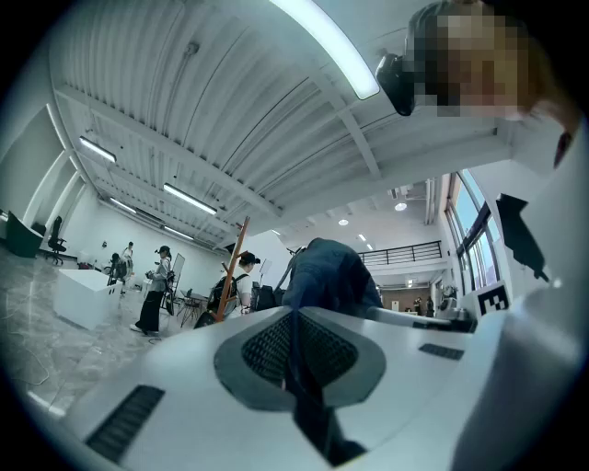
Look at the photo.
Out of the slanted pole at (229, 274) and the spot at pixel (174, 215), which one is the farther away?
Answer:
the spot at pixel (174, 215)
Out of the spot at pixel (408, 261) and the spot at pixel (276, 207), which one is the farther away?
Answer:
the spot at pixel (408, 261)
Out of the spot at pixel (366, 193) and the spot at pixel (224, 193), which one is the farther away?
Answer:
the spot at pixel (224, 193)
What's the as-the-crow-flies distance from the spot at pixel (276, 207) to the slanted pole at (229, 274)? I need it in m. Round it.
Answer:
2.2 m
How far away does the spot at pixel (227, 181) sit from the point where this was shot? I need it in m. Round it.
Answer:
2.1 m
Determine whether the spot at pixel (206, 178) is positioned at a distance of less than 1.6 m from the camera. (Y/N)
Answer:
N
